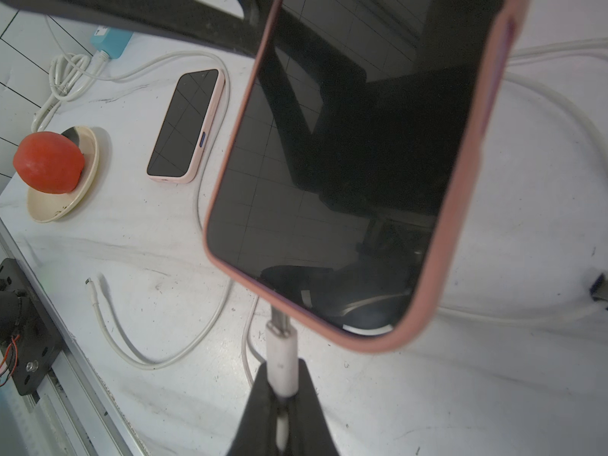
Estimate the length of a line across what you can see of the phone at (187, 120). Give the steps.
Real span: about 15.0 cm
Edges: (168, 181), (204, 70)
Span in the image = sqrt((204 - 168)^2 + (181 - 70)^2) = 117 px
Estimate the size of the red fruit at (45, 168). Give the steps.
Real span: about 7.8 cm
Edges: (37, 189), (60, 135)
Span in the image = sqrt((60 - 37)^2 + (189 - 135)^2) = 59 px
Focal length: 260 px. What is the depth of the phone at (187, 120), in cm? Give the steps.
Distance from the camera = focal length * real span / span in the image = 260 * 15.0 / 117 = 33.3 cm
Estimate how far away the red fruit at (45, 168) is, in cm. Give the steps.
Distance from the camera = focal length * real span / span in the image = 260 * 7.8 / 59 = 34.4 cm
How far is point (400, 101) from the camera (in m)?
0.067
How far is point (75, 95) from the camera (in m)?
0.466
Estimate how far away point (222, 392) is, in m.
0.222
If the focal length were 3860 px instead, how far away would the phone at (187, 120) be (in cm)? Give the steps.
Distance from the camera = focal length * real span / span in the image = 3860 * 15.0 / 117 = 494.9 cm
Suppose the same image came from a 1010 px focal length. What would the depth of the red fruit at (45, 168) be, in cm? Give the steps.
Distance from the camera = focal length * real span / span in the image = 1010 * 7.8 / 59 = 133.5 cm
